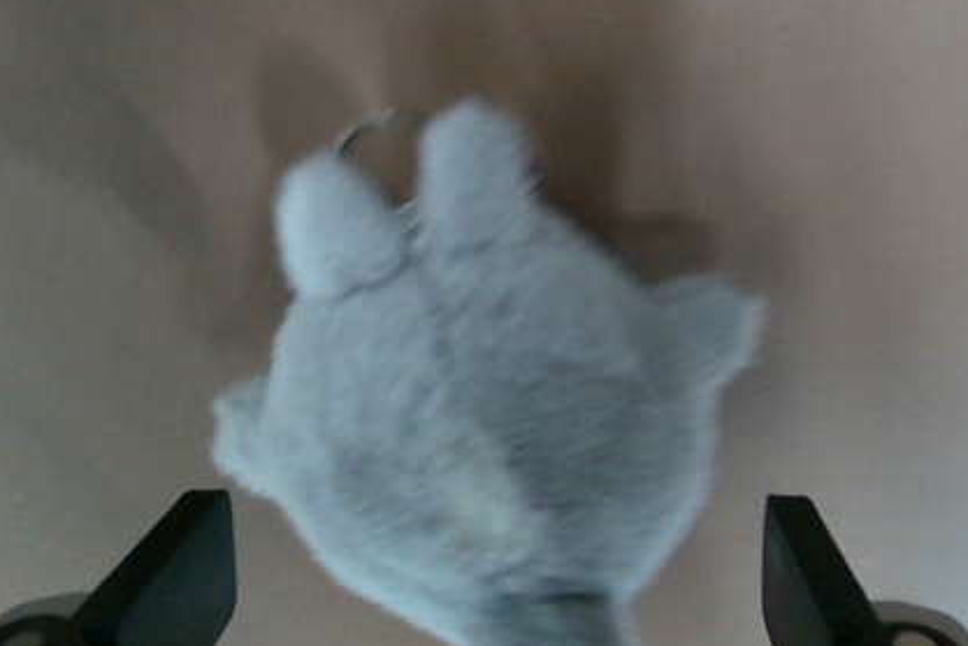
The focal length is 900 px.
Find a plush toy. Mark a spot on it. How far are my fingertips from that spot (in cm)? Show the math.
Where the fingertips would meet: at (498, 545), depth ≈ 16.4 cm
Plush toy: at (479, 421), depth ≈ 15.4 cm
Forward = object depth − fingertip depth = 15.4 − 16.4 = -1.0 cm
Right of the fingertips ≈ -0.3 cm
Down from the fingertips ≈ -2.5 cm
Total distance = √(forward² + right² + down²) = √((-1.0)² + (-0.3)² + (-2.5)²) = 2.7 cm
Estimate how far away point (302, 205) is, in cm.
15.9
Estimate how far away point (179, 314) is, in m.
0.202
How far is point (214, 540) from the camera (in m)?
0.146
